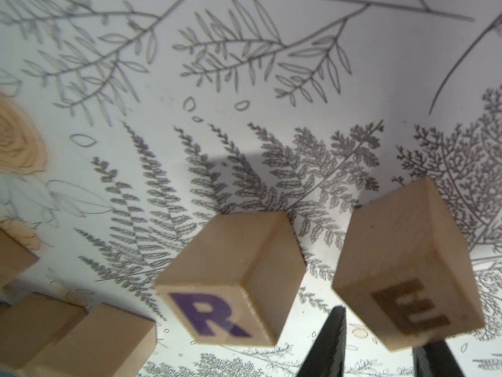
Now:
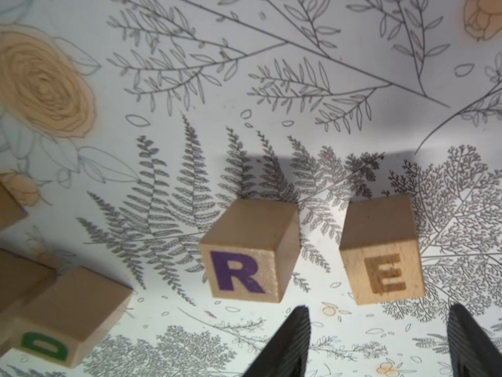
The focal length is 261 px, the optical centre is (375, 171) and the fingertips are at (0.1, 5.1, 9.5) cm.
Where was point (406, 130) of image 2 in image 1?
[409, 78]
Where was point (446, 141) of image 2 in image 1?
[478, 81]
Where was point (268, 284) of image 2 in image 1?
[252, 326]
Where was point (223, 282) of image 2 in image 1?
[200, 328]
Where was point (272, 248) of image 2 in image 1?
[239, 283]
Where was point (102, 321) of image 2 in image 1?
[123, 361]
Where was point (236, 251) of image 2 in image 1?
[198, 291]
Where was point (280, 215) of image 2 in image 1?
[256, 233]
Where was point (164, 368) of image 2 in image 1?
out of view
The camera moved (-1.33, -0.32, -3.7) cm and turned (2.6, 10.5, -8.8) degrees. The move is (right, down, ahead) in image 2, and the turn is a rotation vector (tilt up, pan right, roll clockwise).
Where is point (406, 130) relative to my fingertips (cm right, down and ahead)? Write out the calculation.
Match in image 1: (409, 78)
Lens distortion: small
Corrected for the turn = (409, 78) rotated by (-2.6, -10.5, 8.8) degrees = (374, 95)
Parallax in y = 95 - 130 = -35 px
Pixels from centre = 95 - 171 = -76 px
Depth = (focal length * move down - pixels from centre * move ahead) / parallax = (261 * (-0.32) - (-76) * (-3.7)) / (-35) = (-83.52 - 281.2) / (-35) = -364.72 / (-35) = 10.4 cm
Right of the camera = (x - centre x) * depth / focal length = (406 - 375) * 10.4 / 261 = 1.2 cm
Down from the camera = (y - centre y) * depth / focal length = (130 - 171) * 10.4 / 261 = -1.6 cm
From the fingertips = (right, down, depth) - fingertips = (1.2, -1.6, 10.4) - (0.1, 5.1, 9.5) = (1.1, -6.7, 0.9) cm
Between the fingers? no
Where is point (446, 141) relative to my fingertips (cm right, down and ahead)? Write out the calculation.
Match in image 1: (478, 81)
Lens distortion: small
Corrected for the turn = (478, 81) rotated by (-2.6, -10.5, 8.8) degrees = (436, 111)
Parallax in y = 111 - 141 = -30 px
Pixels from centre = 111 - 171 = -60 px
Depth = (focal length * move down - pixels from centre * move ahead) / parallax = (261 * (-0.32) - (-60) * (-3.7)) / (-30) = (-83.52 - 222) / (-30) = -305.52 / (-30) = 10.2 cm
Right of the camera = (x - centre x) * depth / focal length = (446 - 375) * 10.2 / 261 = 2.8 cm
Down from the camera = (y - centre y) * depth / focal length = (141 - 171) * 10.2 / 261 = -1.2 cm
From the fingertips = (right, down, depth) - fingertips = (2.8, -1.2, 10.2) - (0.1, 5.1, 9.5) = (2.7, -6.3, 0.7) cm
Between the fingers? no
